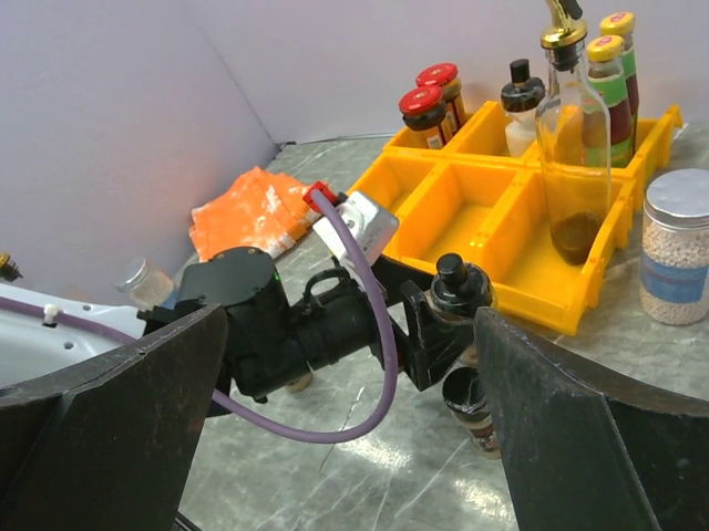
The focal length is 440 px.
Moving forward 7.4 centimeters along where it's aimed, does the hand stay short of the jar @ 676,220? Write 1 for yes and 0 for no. 1
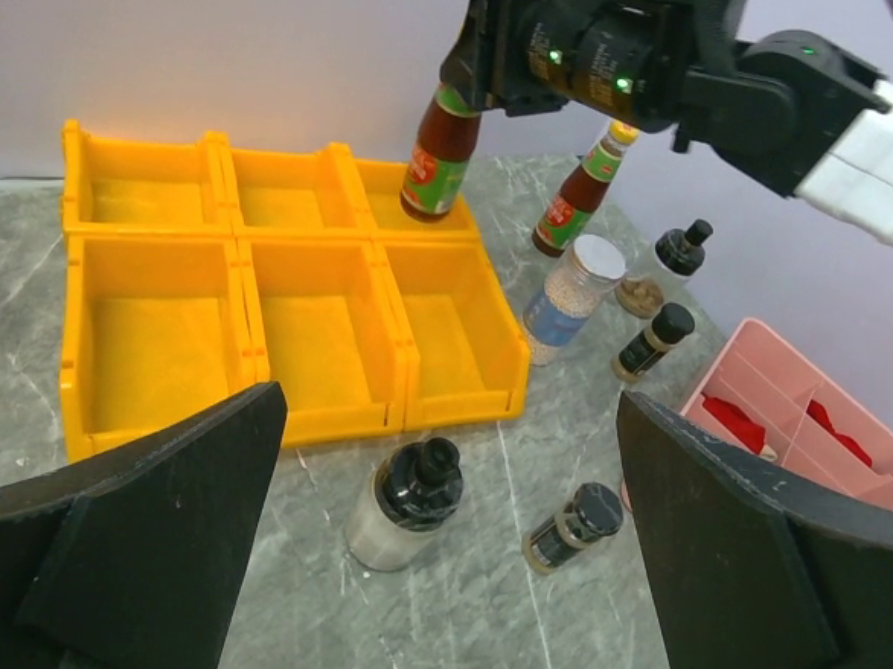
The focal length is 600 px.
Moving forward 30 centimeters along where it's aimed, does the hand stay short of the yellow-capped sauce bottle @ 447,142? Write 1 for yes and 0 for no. 1
